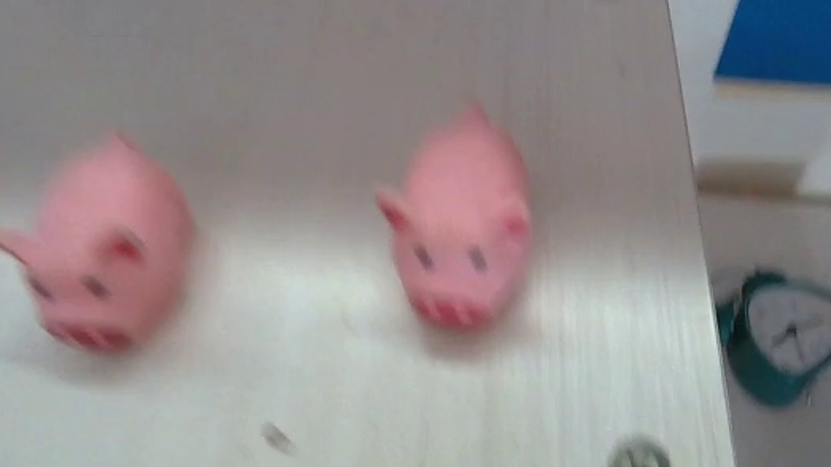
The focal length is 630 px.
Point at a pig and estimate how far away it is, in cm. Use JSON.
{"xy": [105, 254], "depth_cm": 13.3}
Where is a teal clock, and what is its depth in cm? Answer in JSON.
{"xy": [785, 329], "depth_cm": 46.1}
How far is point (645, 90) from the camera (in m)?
0.181
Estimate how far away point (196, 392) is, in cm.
14.1
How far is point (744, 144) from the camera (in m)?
0.541
